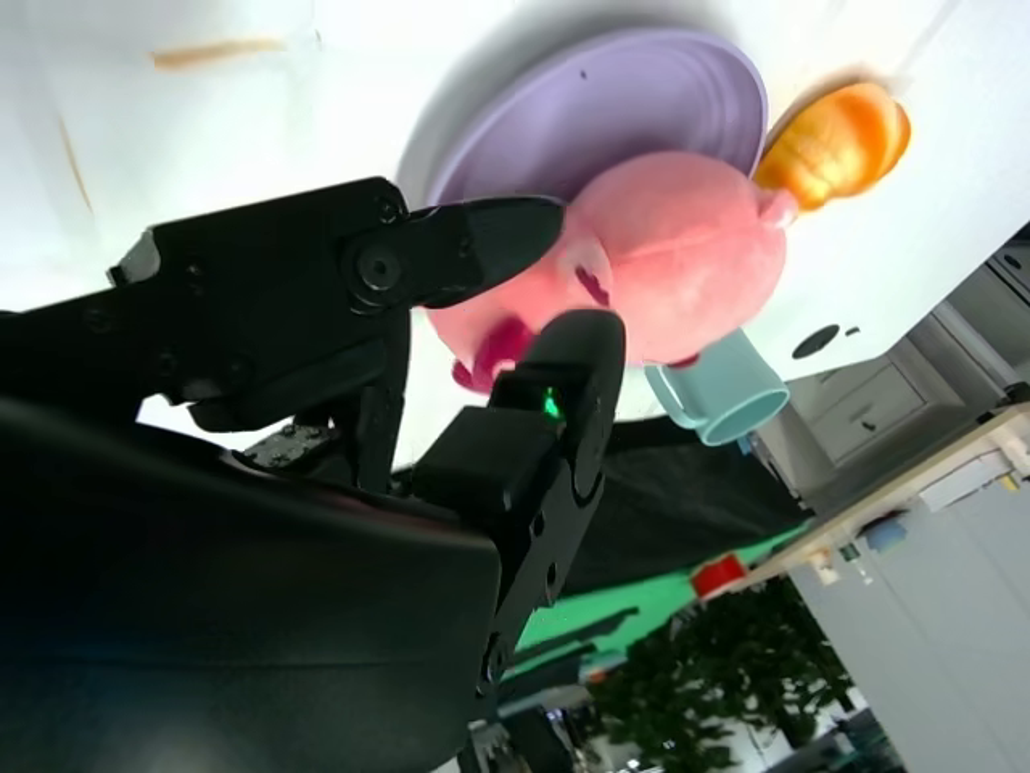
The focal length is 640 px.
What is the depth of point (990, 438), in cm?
172.9
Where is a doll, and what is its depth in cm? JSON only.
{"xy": [676, 266], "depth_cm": 27.8}
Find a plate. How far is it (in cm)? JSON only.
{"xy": [644, 115], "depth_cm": 31.6}
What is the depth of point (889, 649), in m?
2.230
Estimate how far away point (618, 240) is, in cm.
27.8
